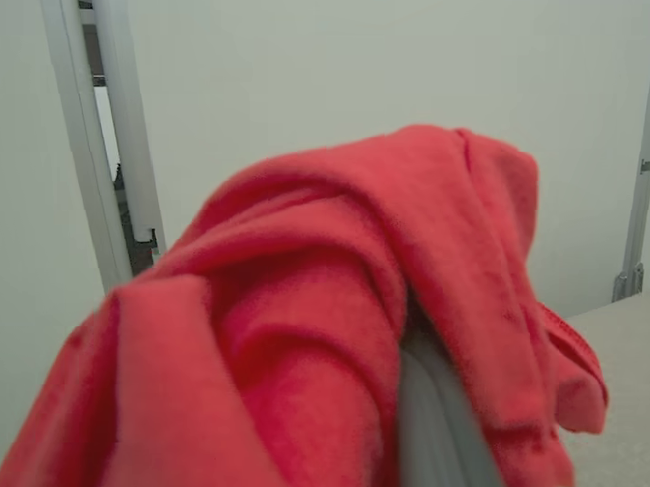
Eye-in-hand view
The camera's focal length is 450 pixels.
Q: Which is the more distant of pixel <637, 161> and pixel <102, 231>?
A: pixel <637, 161>
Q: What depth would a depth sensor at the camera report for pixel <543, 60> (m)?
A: approx. 0.743 m
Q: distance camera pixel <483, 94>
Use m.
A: approx. 0.713 m
